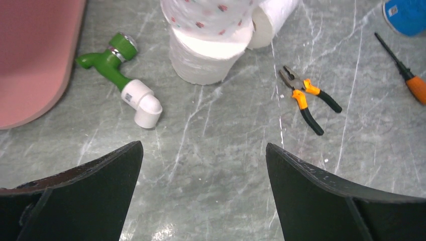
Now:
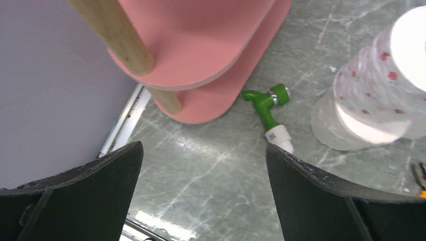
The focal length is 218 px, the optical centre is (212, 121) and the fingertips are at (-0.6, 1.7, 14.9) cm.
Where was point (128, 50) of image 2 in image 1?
out of view
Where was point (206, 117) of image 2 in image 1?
[37, 107]
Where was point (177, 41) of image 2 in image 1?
out of view
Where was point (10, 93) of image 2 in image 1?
out of view
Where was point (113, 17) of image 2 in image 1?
out of view
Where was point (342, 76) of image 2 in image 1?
out of view
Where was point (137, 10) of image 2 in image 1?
out of view
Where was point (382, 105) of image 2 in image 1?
[205, 7]
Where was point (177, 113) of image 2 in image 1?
out of view
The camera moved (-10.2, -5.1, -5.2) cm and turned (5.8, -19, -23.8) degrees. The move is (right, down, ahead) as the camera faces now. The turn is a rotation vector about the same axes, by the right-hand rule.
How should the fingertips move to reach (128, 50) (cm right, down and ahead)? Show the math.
Match in image 1: out of view, so can't triangulate
Estimated depth ≈ 19.6 cm
Right of the camera = (x - centre x) × depth / focal length = (128 - 212) × 19.6 / 218 = -7.6 cm
Down from the camera = (y - centre y) × depth / focal length = (50 - 121) × 19.6 / 218 = -6.4 cm
Offset = (right, down, depth) - fingertips = (-7.6, -6.4, 19.6) - (-0.6, 1.7, 14.9) = (-7.0, -8.1, 4.7) cm
Between the fingers? no
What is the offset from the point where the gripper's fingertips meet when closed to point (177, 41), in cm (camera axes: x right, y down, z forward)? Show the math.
Match in image 1: out of view, so can't triangulate
Estimated depth ≈ 25.4 cm
Right of the camera = (x - centre x) × depth / focal length = (177 - 212) × 25.4 / 218 = -4.1 cm
Down from the camera = (y - centre y) × depth / focal length = (41 - 121) × 25.4 / 218 = -9.3 cm
Offset = (right, down, depth) - fingertips = (-4.1, -9.3, 25.4) - (-0.6, 1.7, 14.9) = (-3.5, -11.0, 10.5) cm
Between the fingers? no
